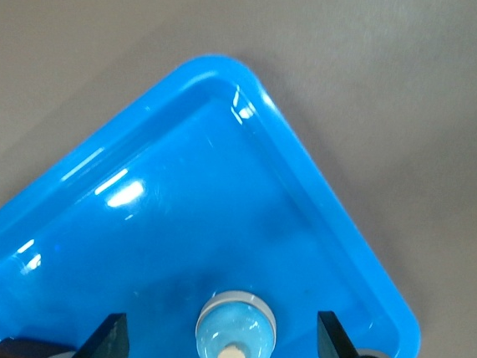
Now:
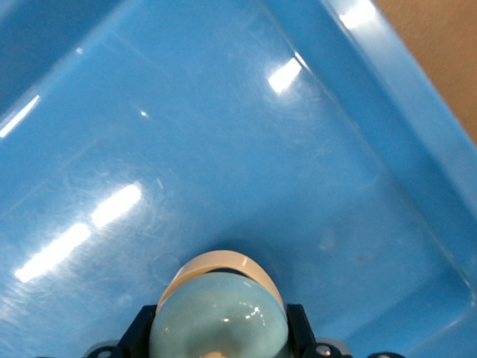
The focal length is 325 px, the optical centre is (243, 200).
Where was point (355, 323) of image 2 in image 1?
[301, 330]
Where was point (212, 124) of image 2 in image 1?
[220, 204]
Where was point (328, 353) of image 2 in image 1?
on the gripper
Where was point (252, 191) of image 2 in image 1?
[242, 246]
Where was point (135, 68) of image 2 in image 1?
[174, 167]
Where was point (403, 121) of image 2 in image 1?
[326, 223]
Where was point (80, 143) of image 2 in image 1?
[136, 209]
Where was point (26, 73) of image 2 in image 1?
[108, 167]
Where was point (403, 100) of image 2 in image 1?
[326, 213]
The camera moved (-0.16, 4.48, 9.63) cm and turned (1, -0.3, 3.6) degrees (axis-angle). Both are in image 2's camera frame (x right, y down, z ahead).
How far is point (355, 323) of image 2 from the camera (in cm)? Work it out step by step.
In image 1: (301, 330)
Lens distortion: small
With the camera's turn undone = (301, 330) rotated by (-1, 0.3, -3.6) degrees = (311, 333)
Disparity in x = 311 − 355 = -44 px
Pixels from centre = 311 − 243 = 68 px
Depth = (focal length × move right − pixels from centre × move ahead) / disparity = (325 × (-0.16) − 68 × 9.63) / (-44) = (-52 − 654.84) / (-44) = -706.84 / (-44) = 16.1 cm
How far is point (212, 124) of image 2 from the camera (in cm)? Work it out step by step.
In image 1: (220, 204)
Lens distortion: small
With the camera's turn undone = (220, 204) rotated by (-1, 0.3, -3.6) degrees = (222, 211)
Disparity in y = 211 − 124 = 87 px
Pixels from centre = 211 − 200 = 11 px
Depth = (focal length × move down − pixels from centre × move ahead) / disparity = (325 × 4.48 − 11 × 9.63) / 87 = (1456 − 105.93) / 87 = 1350.07 / 87 = 15.5 cm
